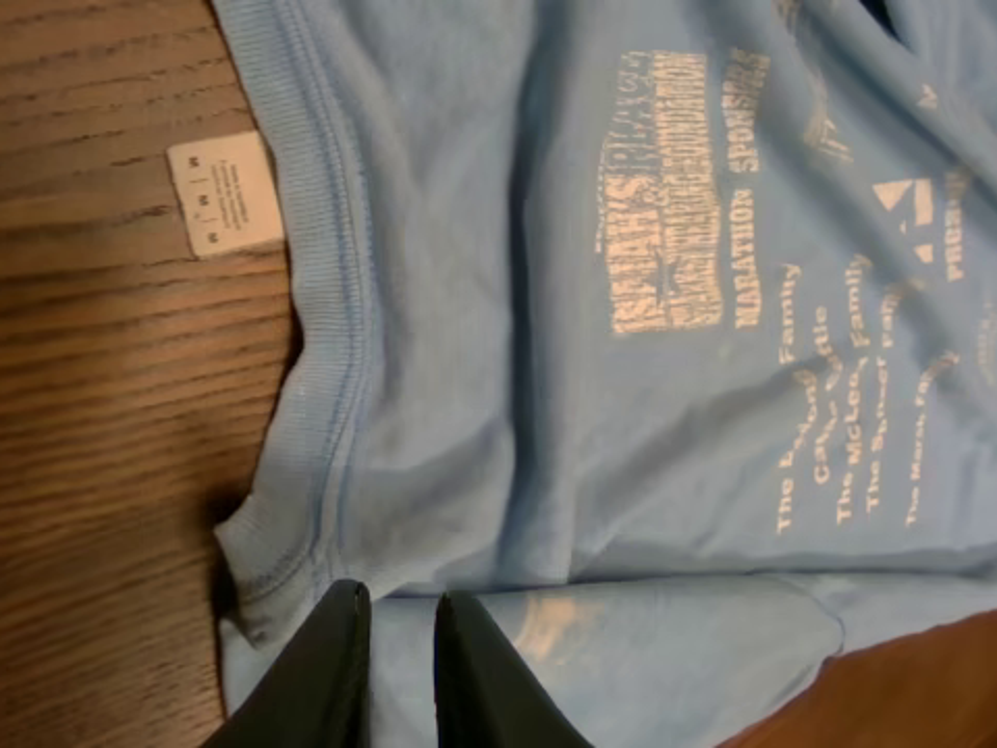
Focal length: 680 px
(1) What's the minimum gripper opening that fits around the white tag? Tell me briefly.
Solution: Looks like 2.2 cm.
